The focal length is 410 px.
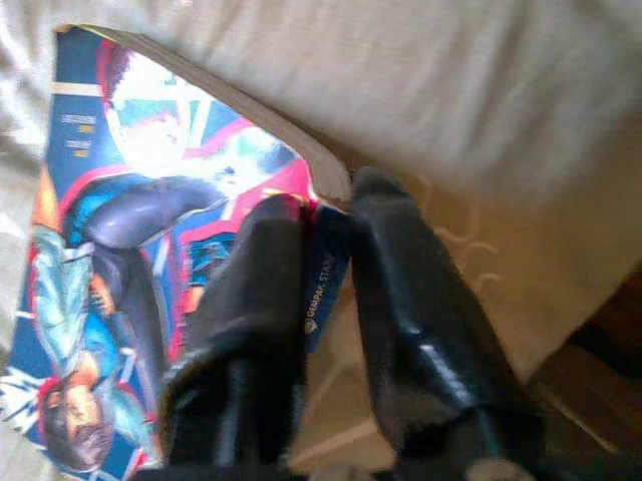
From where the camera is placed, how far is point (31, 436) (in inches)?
8.67

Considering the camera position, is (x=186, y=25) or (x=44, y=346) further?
(x=44, y=346)

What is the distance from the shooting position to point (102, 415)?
0.19 meters

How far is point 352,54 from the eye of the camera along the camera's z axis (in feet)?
0.41

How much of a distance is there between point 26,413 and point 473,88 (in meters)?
0.27

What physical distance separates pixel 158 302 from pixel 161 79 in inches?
3.48

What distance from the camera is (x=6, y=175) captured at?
0.18 metres

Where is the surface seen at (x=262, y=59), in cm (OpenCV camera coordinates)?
(-1.9, -5.9, 13.3)

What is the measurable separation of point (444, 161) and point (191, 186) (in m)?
0.09

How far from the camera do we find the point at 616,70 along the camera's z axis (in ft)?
0.35

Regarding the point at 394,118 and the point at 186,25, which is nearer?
the point at 394,118

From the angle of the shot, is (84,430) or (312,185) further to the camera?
(84,430)

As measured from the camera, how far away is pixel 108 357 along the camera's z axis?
18.6 cm

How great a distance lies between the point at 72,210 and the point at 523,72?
0.615 ft

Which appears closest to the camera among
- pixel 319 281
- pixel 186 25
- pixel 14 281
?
pixel 319 281

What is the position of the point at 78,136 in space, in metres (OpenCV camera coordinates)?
(-0.104, -0.043, 0.173)

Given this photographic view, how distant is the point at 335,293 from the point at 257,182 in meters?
0.05

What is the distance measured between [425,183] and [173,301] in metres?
0.11

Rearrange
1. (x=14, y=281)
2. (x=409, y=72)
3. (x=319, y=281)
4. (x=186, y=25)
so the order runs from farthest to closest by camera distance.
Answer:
(x=14, y=281) → (x=186, y=25) → (x=409, y=72) → (x=319, y=281)

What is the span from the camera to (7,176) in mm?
184

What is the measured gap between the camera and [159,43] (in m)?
0.15

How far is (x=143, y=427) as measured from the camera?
0.593 feet

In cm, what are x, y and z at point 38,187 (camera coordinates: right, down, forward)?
(-12.9, -2.2, 18.4)
